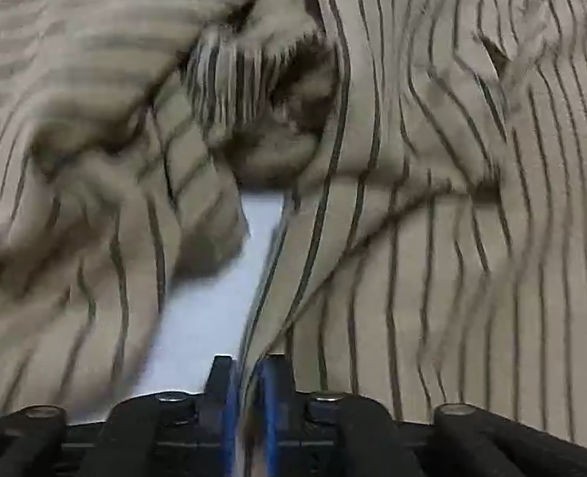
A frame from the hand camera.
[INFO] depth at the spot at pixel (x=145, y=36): 16 cm
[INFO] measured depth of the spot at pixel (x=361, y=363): 16 cm
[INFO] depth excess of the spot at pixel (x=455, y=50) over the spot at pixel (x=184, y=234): 6 cm
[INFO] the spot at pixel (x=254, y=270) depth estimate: 19 cm
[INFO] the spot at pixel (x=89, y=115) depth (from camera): 14 cm
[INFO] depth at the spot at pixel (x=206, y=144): 17 cm
